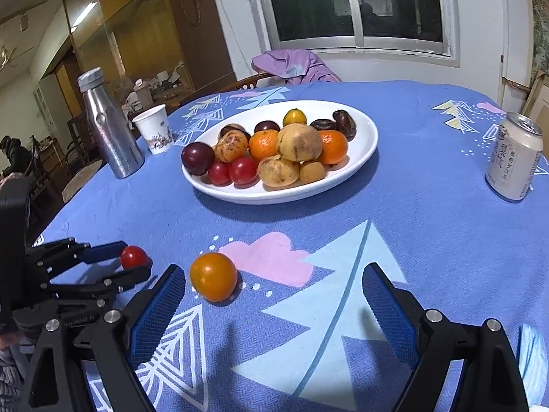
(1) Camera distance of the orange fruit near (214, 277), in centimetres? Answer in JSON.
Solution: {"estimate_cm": 16.7}
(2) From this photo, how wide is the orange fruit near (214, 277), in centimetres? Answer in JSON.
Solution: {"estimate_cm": 3.9}
